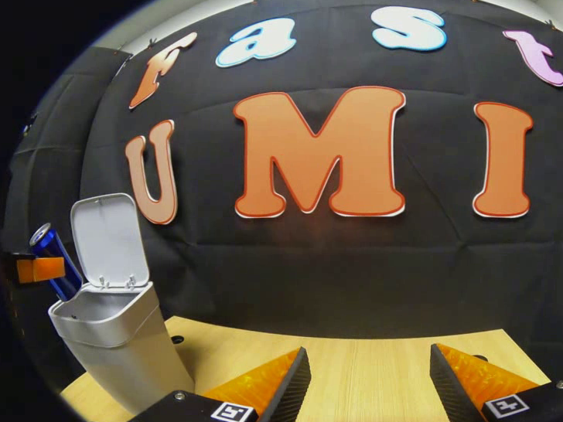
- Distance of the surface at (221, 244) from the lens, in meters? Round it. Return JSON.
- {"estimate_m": 0.60}
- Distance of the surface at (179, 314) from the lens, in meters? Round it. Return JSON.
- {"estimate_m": 0.71}
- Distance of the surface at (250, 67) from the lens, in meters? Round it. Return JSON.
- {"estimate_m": 0.53}
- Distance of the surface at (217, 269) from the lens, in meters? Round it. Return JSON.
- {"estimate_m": 0.62}
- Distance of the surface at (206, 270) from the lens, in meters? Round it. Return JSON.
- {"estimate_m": 0.63}
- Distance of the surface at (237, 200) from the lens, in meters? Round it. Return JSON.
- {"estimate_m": 0.56}
